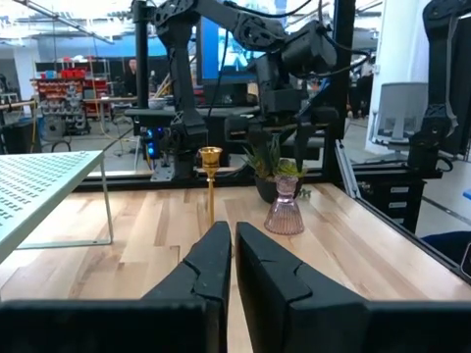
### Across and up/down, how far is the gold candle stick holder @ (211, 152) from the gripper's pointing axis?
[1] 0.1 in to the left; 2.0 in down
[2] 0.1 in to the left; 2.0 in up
1

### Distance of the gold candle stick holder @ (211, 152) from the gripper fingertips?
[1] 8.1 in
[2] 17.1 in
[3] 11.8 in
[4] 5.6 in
3

